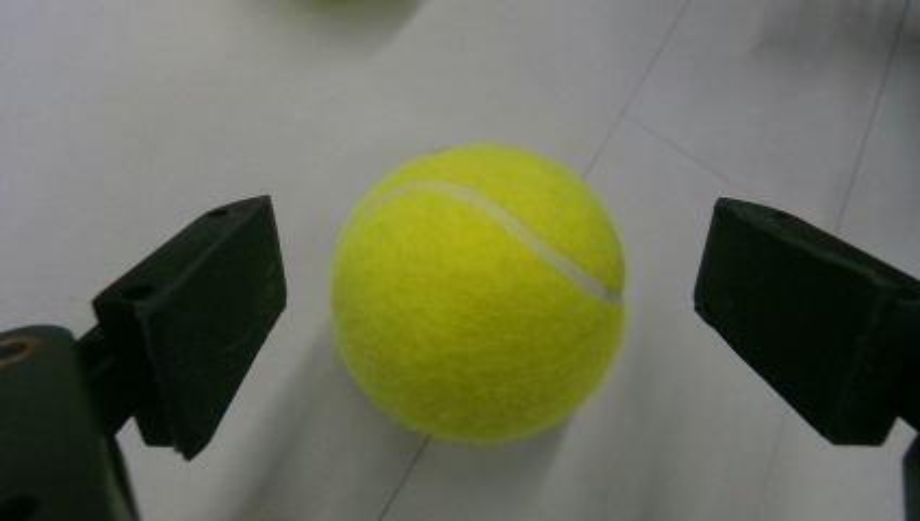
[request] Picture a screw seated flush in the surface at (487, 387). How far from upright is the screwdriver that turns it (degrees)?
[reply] About 45°
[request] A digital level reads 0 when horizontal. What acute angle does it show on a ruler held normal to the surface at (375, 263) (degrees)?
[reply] About 46°
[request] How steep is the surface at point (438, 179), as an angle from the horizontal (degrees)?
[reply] About 32°
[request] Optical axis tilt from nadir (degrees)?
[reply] About 23°
